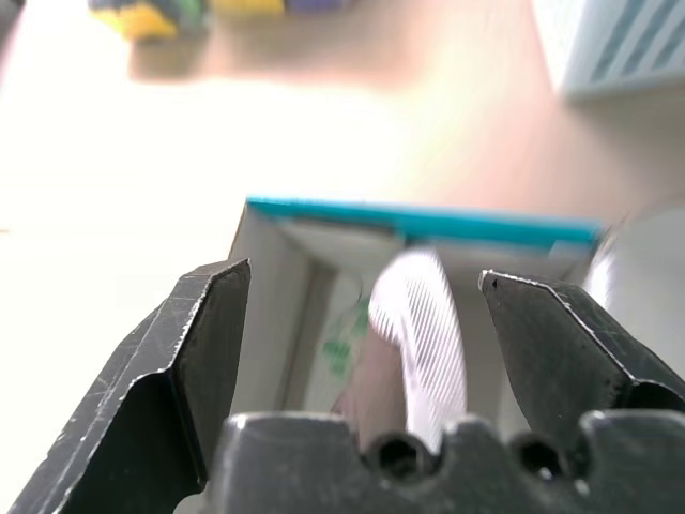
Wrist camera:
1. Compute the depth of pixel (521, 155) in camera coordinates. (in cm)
24.4
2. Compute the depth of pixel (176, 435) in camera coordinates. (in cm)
6.2
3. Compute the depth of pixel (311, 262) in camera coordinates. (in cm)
24.3
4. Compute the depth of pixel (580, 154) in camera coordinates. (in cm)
23.4
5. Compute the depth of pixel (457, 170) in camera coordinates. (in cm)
25.2
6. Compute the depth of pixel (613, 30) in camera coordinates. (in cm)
19.7
